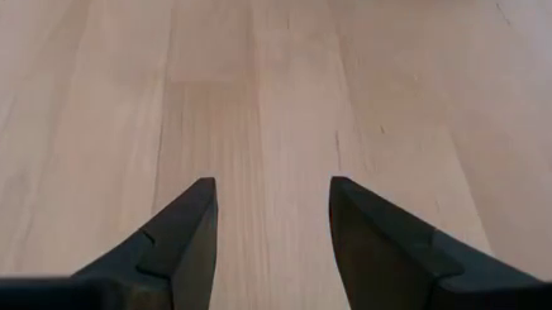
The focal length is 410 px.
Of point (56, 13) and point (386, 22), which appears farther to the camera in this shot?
point (386, 22)

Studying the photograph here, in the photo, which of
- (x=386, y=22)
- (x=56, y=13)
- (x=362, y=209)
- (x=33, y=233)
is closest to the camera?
(x=362, y=209)

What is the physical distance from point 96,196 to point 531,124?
210mm

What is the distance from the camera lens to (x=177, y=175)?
17.1cm

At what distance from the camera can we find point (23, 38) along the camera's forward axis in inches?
7.69

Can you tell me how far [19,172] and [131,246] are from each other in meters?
0.122

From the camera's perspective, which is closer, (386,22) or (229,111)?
(229,111)

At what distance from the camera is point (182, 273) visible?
6.6 centimetres

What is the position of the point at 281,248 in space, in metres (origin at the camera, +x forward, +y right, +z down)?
(0.163, 0.002, 0.036)

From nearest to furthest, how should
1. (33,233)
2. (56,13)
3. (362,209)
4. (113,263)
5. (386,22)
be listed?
(113,263) → (362,209) → (33,233) → (56,13) → (386,22)

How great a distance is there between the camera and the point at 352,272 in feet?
0.304

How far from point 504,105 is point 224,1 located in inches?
6.30

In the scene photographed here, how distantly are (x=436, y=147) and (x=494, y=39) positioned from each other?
9.7cm

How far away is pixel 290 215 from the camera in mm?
170

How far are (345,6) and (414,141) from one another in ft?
0.317

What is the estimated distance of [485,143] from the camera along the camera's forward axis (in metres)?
0.208

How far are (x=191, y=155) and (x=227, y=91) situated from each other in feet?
0.131

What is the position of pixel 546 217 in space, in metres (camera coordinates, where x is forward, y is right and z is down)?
(0.191, 0.116, 0.026)

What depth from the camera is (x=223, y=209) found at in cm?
16.6

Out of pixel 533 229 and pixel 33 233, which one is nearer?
pixel 33 233

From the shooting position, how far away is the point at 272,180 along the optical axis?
0.582 feet

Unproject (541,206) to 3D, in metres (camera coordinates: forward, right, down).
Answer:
(0.194, 0.115, 0.022)

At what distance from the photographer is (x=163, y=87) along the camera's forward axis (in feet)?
0.635
